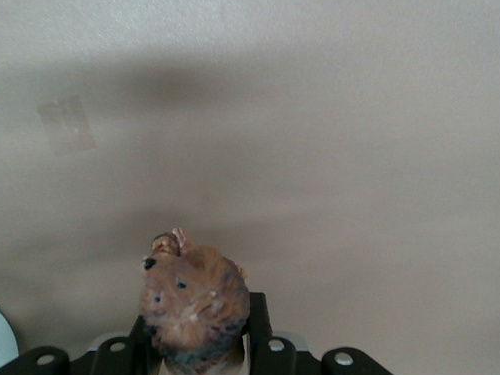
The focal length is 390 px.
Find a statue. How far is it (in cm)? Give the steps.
Position in the image: (194, 304)
Edge pixels: (142, 316), (248, 316)
Size in the image = 248 - 142 = 106 px
Actual size: about 3.3 cm
Distance from the camera = focal length * actual size / size in the image = 390 * 3.3 / 106 = 12.1 cm
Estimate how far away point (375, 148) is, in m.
0.241
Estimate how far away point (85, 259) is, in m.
0.236
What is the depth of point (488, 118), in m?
0.245
